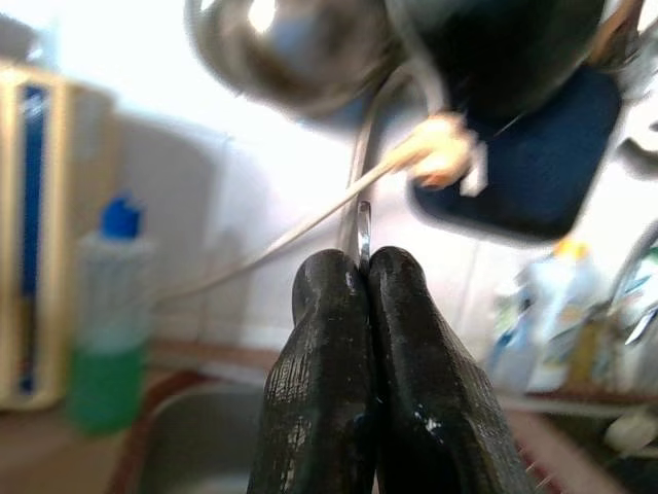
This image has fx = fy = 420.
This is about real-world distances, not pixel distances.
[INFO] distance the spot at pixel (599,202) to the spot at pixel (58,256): 70.6cm.
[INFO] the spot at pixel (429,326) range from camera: 7.0cm.
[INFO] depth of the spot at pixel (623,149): 59.2cm.
